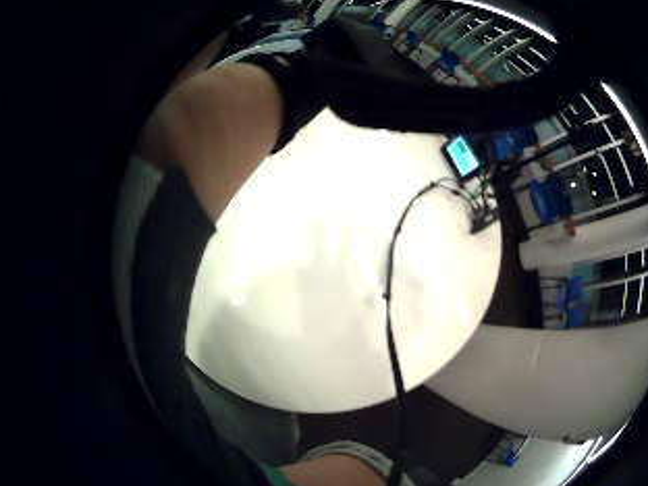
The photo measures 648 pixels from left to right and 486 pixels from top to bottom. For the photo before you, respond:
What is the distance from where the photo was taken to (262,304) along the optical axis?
0.22m

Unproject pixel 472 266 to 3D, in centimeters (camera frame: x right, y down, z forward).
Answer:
(31.5, 5.4, 26.6)

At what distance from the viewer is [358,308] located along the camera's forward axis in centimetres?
22.7

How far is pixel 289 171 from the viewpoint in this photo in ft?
0.92

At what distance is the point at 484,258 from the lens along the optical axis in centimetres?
27.5

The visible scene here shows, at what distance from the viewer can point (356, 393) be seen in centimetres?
18.4

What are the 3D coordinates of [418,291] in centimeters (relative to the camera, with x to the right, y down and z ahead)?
(15.6, 8.5, 24.9)

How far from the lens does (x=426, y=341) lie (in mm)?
222

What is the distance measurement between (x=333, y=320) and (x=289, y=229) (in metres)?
0.14

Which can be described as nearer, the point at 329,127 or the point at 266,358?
the point at 266,358

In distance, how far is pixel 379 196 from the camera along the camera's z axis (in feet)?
0.93

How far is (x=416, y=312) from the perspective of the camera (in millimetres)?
238

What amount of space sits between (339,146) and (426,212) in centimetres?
22.5

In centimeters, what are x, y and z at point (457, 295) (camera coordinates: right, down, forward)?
(25.2, 10.8, 24.7)

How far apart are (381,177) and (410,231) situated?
0.387 ft

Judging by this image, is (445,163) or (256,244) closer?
(256,244)

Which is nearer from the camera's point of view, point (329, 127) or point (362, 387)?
point (362, 387)

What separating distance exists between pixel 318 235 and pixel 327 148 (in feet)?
0.59

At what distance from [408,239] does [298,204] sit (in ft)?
0.65

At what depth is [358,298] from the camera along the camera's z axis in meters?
0.23
